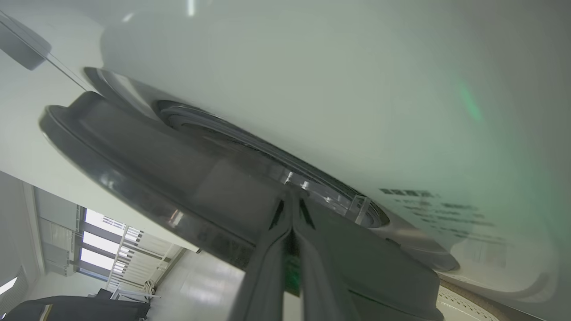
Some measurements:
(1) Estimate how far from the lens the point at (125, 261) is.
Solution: The point at (125, 261) sits about 3.67 m away.
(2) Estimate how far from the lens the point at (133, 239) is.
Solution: The point at (133, 239) sits about 3.47 m away.
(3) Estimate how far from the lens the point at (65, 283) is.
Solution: The point at (65, 283) sits about 3.60 m away.
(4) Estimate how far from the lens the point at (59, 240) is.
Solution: The point at (59, 240) sits about 3.18 m away.
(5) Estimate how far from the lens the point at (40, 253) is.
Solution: The point at (40, 253) sits about 3.17 m away.
